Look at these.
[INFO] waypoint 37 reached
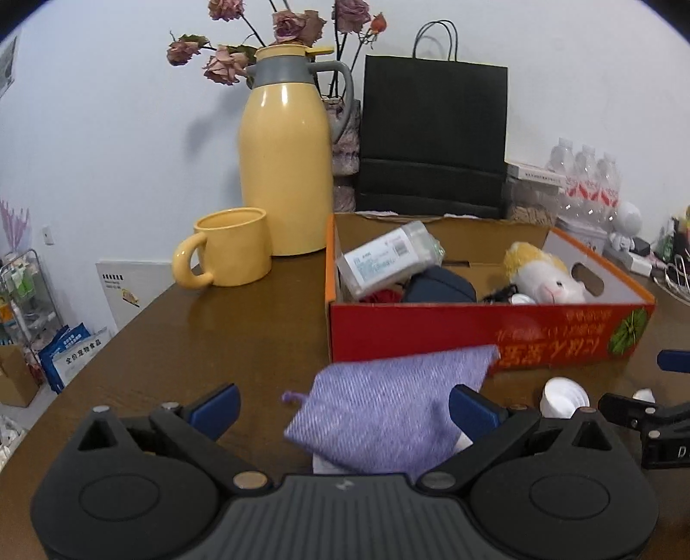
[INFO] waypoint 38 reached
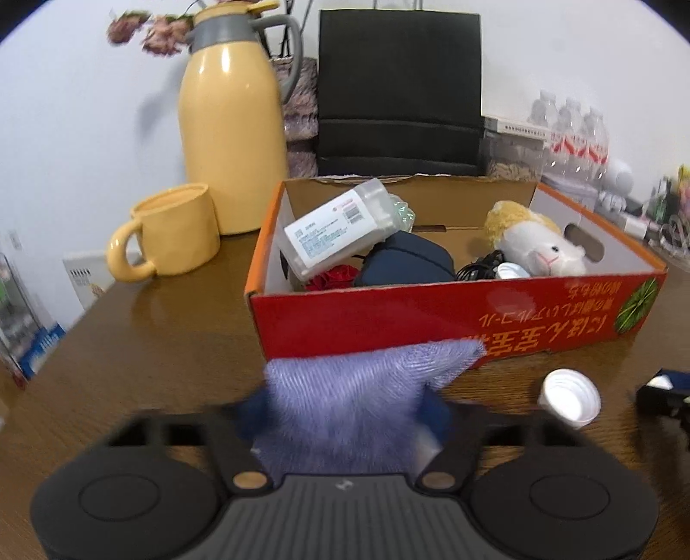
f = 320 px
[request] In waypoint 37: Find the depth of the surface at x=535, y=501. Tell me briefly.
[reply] Approximately 4.7 cm.
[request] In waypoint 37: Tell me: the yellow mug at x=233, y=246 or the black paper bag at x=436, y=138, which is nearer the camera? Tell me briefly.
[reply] the yellow mug
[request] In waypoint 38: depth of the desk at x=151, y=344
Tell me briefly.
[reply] 22.5 cm, roughly.
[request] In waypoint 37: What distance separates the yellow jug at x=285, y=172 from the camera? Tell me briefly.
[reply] 39.2 cm.
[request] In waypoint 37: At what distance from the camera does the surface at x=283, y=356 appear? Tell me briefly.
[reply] 26.8 cm or so.
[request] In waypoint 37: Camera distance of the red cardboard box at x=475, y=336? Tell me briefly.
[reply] Close to 21.1 cm.
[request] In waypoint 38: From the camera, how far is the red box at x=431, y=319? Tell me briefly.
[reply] 15.9 cm, roughly.
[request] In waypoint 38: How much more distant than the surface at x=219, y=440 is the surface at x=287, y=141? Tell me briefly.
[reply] by 37.5 cm
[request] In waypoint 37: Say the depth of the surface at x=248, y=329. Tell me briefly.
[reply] Approximately 30.2 cm.
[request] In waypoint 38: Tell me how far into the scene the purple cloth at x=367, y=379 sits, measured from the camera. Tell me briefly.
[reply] 13.5 cm or so.
